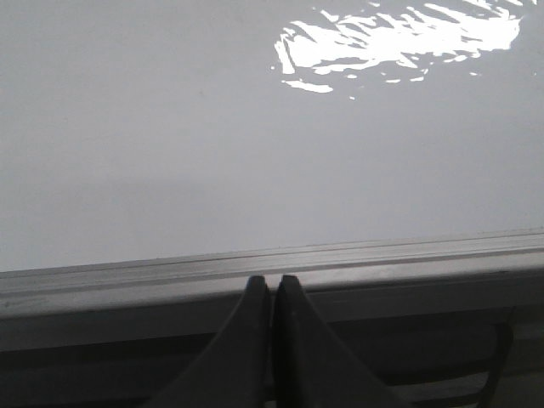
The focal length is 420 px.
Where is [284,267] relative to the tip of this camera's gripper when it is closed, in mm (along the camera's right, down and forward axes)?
(5, 0, 56)

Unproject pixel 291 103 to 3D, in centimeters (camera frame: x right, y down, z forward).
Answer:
(0.9, -4.0, 20.1)

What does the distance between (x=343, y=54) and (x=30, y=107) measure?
150mm

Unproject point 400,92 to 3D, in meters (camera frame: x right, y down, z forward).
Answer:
(0.062, -0.046, 0.204)

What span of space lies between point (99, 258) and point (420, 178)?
0.489 ft

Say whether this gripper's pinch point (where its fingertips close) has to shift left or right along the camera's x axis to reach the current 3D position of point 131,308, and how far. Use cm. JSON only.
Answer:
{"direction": "left", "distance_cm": 5.2}

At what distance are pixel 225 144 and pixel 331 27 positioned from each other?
8.0 cm

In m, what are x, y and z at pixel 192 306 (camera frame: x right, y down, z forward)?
(-0.030, 0.045, 0.160)

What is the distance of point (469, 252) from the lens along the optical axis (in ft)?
0.611

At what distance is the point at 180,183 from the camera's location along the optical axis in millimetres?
191

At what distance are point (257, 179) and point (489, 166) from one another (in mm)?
109

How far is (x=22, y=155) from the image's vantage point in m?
0.190

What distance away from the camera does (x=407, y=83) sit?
205mm

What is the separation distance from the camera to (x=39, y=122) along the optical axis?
0.193 meters

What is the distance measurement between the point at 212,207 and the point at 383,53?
11.3cm

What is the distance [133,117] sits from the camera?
7.70 inches

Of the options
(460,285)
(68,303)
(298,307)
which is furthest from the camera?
(460,285)

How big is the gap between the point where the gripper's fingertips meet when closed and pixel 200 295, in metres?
0.052

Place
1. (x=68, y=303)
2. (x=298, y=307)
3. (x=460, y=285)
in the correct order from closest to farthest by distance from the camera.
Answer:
(x=298, y=307)
(x=68, y=303)
(x=460, y=285)

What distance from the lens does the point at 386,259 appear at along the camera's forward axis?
180mm

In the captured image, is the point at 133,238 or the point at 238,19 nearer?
the point at 133,238

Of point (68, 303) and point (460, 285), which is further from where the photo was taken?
point (460, 285)

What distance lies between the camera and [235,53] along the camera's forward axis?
204mm

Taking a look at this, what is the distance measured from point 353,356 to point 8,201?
0.173 metres

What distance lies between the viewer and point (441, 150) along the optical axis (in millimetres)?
199

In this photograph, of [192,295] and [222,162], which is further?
[222,162]

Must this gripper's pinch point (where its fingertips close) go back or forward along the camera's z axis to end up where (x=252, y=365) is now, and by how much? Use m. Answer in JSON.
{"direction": "back", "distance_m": 0.045}
